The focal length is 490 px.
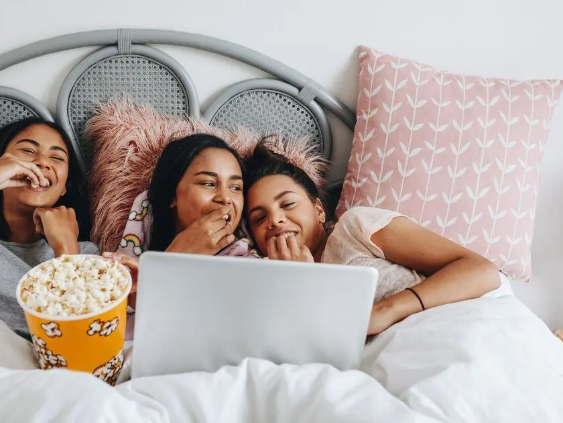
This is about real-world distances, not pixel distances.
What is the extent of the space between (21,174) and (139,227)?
0.35 meters

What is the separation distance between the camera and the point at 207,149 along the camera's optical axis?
4.51 feet

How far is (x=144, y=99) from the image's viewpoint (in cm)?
152

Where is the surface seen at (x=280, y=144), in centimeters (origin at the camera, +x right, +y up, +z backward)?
(-1, 21, -153)

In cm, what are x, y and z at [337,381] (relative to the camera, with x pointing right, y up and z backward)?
(9, -28, -83)

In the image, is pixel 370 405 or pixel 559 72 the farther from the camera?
pixel 559 72

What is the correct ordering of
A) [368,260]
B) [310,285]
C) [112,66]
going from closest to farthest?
1. [310,285]
2. [368,260]
3. [112,66]

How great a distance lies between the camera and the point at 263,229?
133 centimetres

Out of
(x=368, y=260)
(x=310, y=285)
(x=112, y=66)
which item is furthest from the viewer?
(x=112, y=66)

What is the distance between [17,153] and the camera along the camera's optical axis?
4.38ft

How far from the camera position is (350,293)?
78 cm

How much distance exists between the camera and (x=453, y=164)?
57.3 inches

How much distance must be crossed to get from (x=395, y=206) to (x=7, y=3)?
1.34 m

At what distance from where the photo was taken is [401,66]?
5.02 feet

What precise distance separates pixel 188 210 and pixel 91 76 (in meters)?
0.56

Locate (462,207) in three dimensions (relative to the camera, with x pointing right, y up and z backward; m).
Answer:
(0.51, 0.01, -1.46)

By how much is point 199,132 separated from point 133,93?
26cm

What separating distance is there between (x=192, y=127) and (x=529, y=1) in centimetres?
112

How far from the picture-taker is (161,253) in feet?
2.36

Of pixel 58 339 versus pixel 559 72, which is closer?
pixel 58 339

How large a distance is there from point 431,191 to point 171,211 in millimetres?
753

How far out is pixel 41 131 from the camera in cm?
138

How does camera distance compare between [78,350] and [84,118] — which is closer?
[78,350]
